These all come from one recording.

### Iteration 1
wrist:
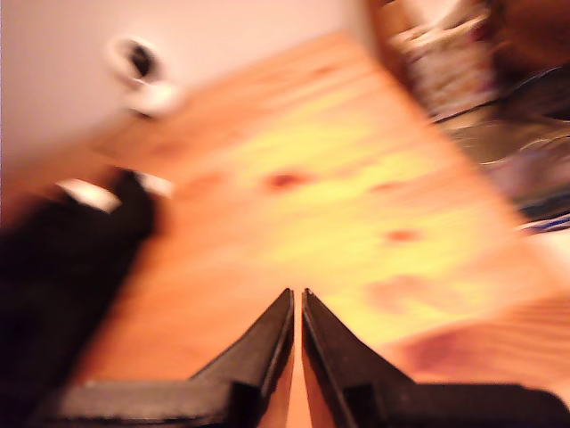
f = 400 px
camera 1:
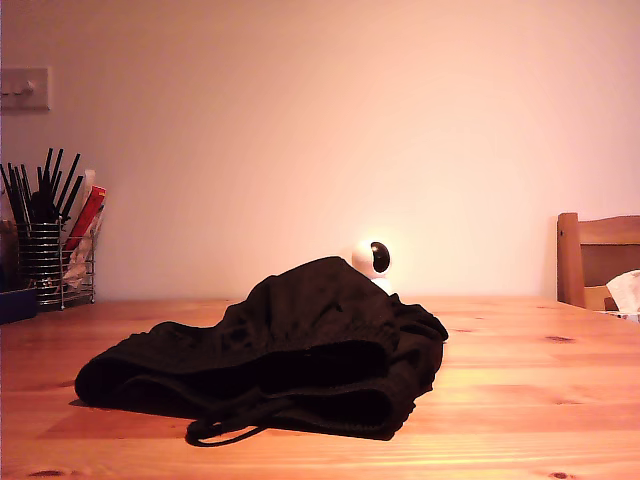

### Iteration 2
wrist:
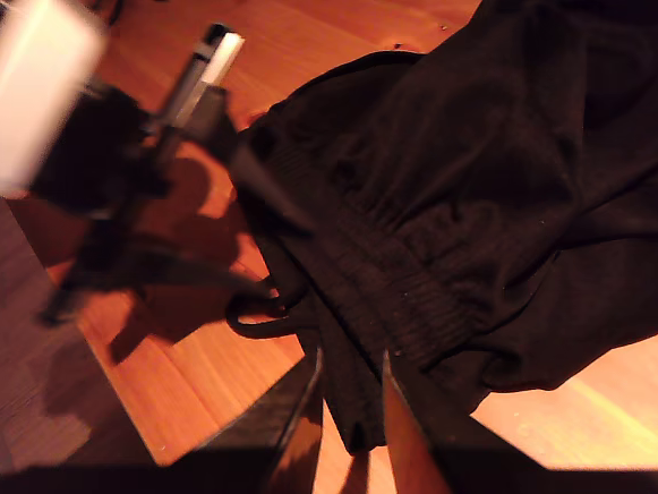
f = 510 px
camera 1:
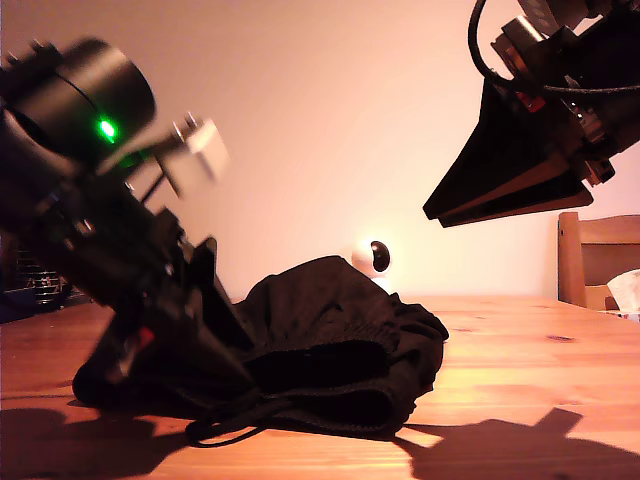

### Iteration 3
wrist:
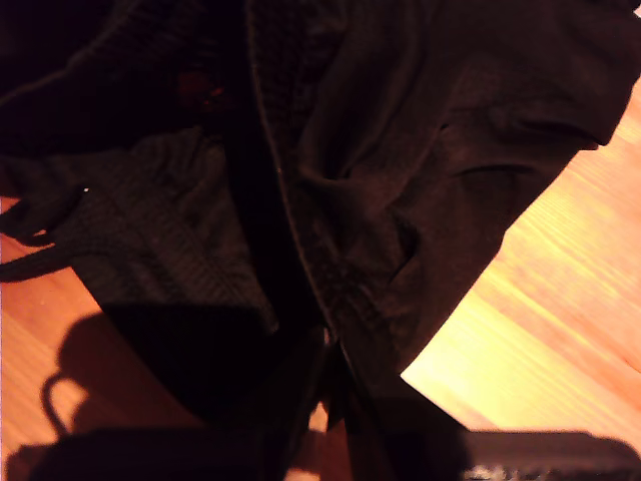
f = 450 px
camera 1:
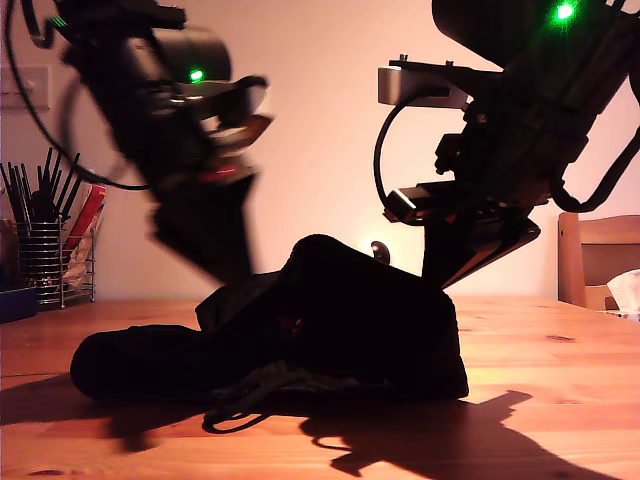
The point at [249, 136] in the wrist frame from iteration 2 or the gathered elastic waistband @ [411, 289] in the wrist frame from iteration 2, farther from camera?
The point at [249, 136] in the wrist frame from iteration 2.
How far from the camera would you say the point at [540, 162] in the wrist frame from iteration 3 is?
0.255 m.
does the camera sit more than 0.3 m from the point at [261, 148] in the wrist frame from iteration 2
Yes.
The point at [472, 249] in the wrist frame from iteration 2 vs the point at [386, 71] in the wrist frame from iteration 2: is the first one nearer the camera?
Yes.
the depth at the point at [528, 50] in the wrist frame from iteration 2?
0.297 m.
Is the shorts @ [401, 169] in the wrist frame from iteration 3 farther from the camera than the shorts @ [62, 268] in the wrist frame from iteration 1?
No.
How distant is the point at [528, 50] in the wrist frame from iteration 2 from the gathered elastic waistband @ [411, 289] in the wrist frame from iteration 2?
0.157 m.
